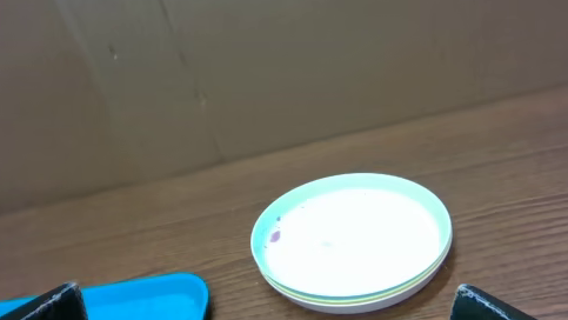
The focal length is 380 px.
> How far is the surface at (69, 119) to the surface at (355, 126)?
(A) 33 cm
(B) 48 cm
(B) 48 cm
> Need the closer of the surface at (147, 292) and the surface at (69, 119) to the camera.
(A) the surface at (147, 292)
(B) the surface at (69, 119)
(A) the surface at (147, 292)
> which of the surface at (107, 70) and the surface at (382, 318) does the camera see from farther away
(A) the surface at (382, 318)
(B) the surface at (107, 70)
(B) the surface at (107, 70)
